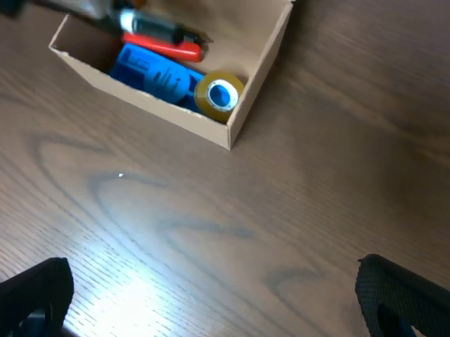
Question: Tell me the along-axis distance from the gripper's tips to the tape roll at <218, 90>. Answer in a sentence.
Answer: That'd be 27.1cm.

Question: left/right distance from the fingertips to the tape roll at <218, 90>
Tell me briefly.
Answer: Best guess: 0.7cm to the right.

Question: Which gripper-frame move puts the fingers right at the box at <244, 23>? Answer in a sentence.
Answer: It needs 3.5cm to the right, 7.6cm up and 30.4cm forward.

